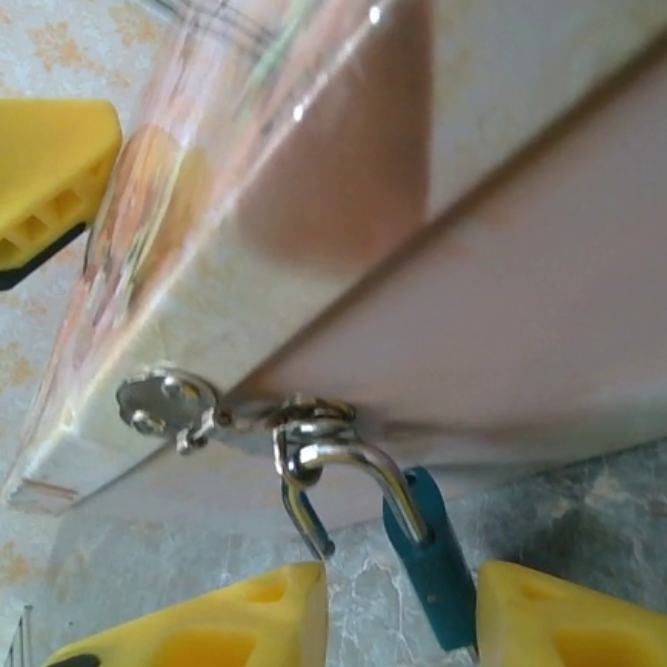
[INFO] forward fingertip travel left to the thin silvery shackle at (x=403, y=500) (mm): 7
